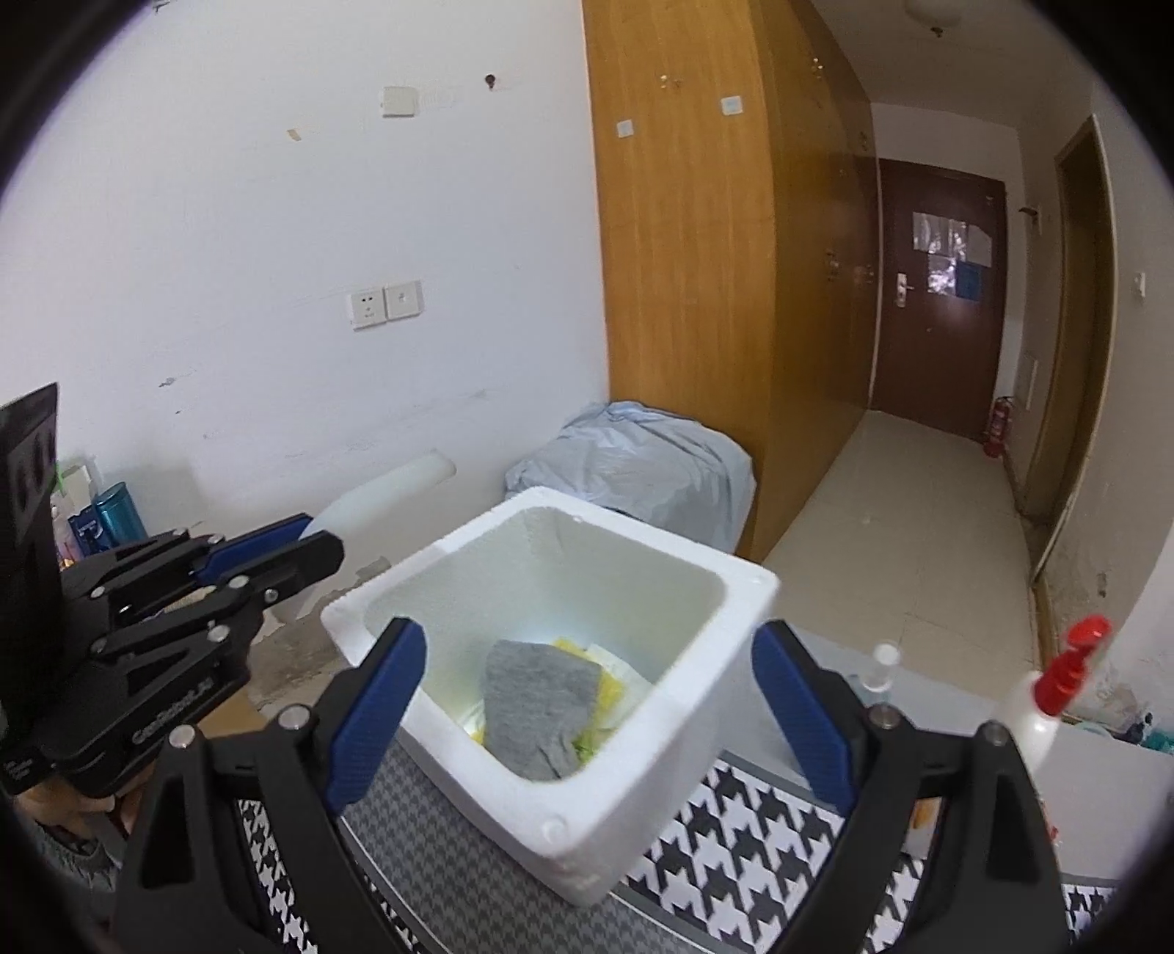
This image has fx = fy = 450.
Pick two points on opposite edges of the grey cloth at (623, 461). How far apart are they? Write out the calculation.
True span ≈ 63.2 cm
Endpoints: (550, 442), (753, 496)
Apparent span = √((753 − 550)² + (496 − 442)²) = 210 px
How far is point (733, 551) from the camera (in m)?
1.452
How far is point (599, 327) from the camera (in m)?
1.427
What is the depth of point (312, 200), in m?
0.655
